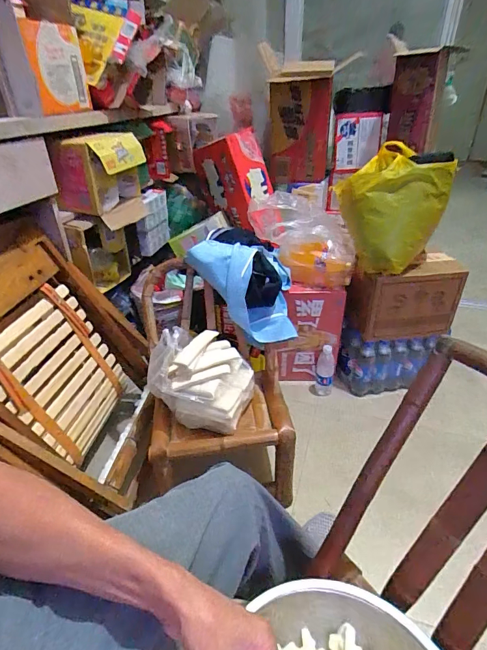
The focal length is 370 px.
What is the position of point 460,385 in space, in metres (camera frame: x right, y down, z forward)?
(0.704, 0.195, 1.212)

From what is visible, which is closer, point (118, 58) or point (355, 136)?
point (118, 58)

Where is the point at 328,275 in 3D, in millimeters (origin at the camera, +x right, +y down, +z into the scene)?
(284, -164, 1248)

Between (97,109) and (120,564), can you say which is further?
(97,109)

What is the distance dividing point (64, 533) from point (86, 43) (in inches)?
50.84

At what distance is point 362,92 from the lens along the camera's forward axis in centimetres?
139.4

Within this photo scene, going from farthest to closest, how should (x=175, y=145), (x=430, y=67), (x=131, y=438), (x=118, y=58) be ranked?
(x=175, y=145) > (x=430, y=67) > (x=118, y=58) > (x=131, y=438)

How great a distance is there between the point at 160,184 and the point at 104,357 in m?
0.836

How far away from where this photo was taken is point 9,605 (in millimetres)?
370

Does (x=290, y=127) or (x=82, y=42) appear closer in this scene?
(x=82, y=42)

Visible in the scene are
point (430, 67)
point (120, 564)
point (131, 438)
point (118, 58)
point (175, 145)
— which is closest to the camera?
point (120, 564)

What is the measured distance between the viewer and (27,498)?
377mm

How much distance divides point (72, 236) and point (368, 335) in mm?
1022

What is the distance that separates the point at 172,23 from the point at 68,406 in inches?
59.92

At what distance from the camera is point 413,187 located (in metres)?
1.057

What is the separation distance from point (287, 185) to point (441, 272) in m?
0.681

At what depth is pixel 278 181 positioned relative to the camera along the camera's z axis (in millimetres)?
1503

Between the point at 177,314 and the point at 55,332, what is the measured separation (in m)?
0.535

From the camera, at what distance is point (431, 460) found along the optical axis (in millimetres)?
1157

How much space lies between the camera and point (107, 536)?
38.2 cm

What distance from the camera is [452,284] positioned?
46.42 inches

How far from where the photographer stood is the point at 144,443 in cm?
102.0

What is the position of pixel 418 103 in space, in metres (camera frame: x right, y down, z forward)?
(0.630, -0.794, 1.342)
